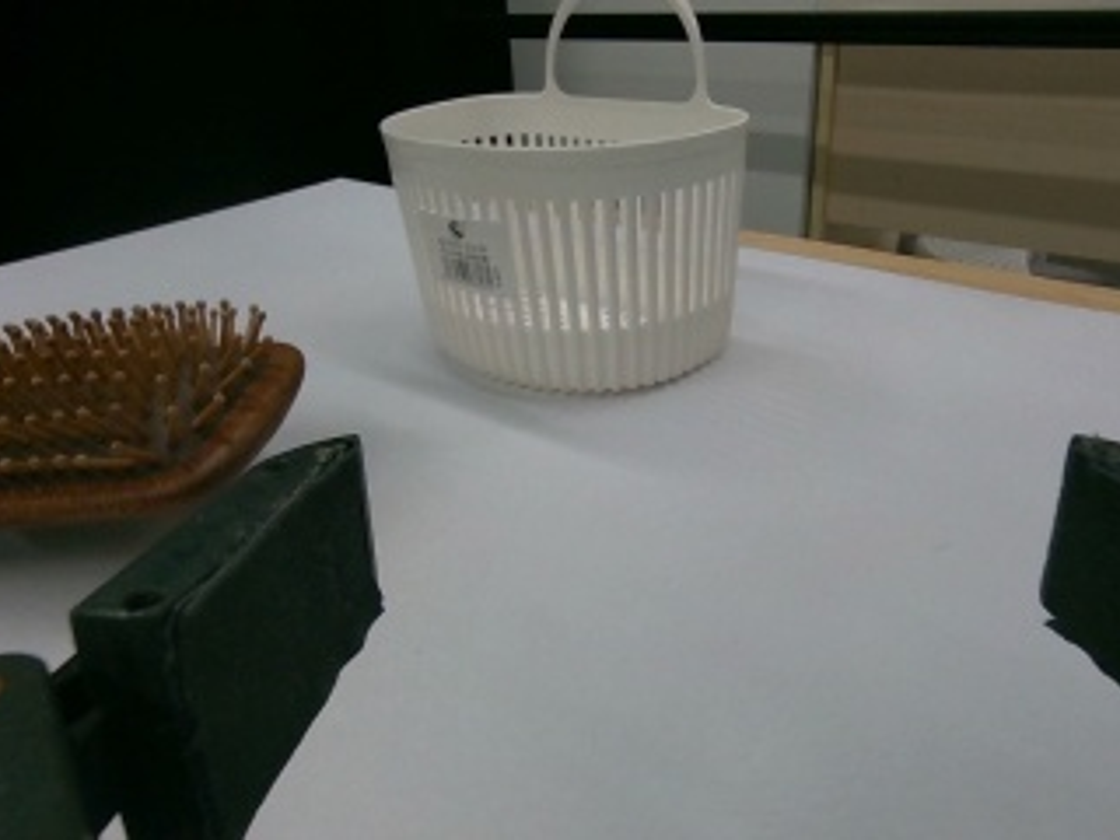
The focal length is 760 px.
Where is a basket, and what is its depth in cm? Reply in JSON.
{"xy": [572, 194], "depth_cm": 26.9}
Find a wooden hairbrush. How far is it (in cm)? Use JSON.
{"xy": [82, 418], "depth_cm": 22.2}
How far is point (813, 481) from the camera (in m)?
0.260
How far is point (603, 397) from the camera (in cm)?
31.8
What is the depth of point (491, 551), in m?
0.235
